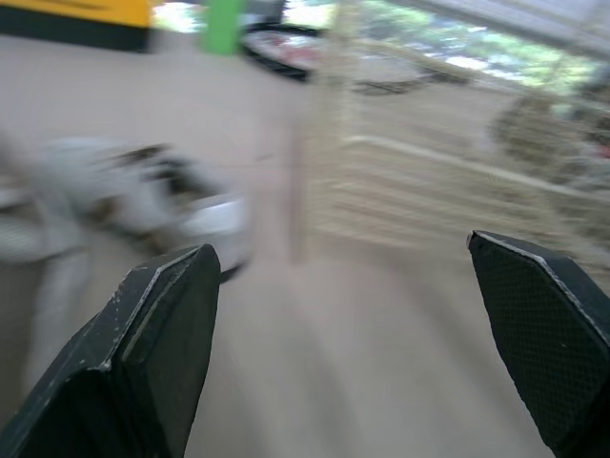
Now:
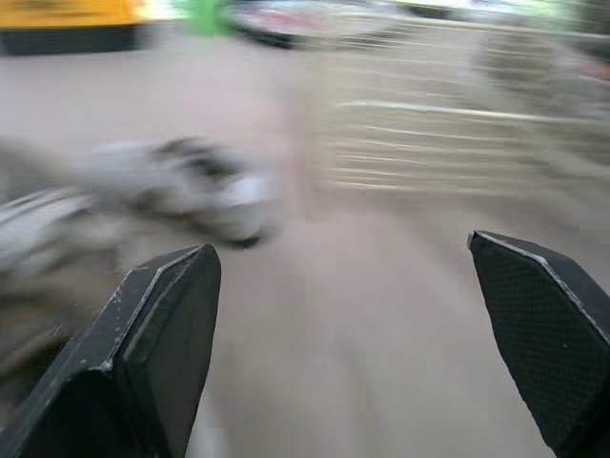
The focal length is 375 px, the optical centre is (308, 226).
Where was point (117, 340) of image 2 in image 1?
on the gripper
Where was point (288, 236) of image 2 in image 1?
[263, 279]
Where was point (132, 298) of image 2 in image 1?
on the gripper
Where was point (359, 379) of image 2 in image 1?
out of view
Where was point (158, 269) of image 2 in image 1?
on the gripper
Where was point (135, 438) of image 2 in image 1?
on the gripper
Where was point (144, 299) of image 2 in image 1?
on the gripper
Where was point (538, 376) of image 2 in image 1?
on the gripper
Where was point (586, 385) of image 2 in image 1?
on the gripper
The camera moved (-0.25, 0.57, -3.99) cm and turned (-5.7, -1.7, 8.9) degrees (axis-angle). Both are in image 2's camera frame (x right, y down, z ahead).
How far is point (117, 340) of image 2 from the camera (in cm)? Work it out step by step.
Same point in image 1: it moves with the camera, so can't triangulate
Estimated depth ≈ 5.7 cm
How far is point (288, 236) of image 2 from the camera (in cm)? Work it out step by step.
Same point in image 1: (263, 279)
Lens distortion: small
Corrected for the turn = (263, 279) rotated by (5.7, 1.7, -8.9) degrees = (280, 247)
Parallax in y = 247 − 236 = 11 px
Pixels from centre = 247 − 226 = 21 px
Depth = (focal length × move down − pixels from centre × move ahead) / parallax = (375 × 0.57 − 21 × (-3.99)) / 11 = (213.75 − (-83.79)) / 11 = 297.54 / 11 = 27.0 cm
